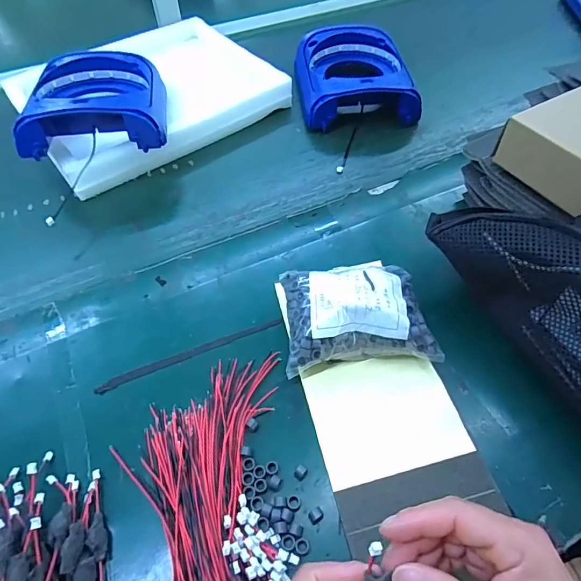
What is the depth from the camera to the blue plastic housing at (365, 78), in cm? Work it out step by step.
Edges: (294, 80), (413, 80)
Real span across the line of sight ~ 18.7 cm
Apparent span = 413 - 294 = 119 px
Focal length ~ 420 px
Distance from the camera = focal length * real span / apparent span = 420 * 18.7 / 119 = 66.0 cm
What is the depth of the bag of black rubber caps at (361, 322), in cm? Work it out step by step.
Edges: (286, 372), (444, 354)
Real span across the line of sight ~ 14.9 cm
Apparent span = sqrt((444 - 286)**2 + (372 - 354)**2) = 159 px
Distance from the camera = focal length * real span / apparent span = 420 * 14.9 / 159 = 39.4 cm
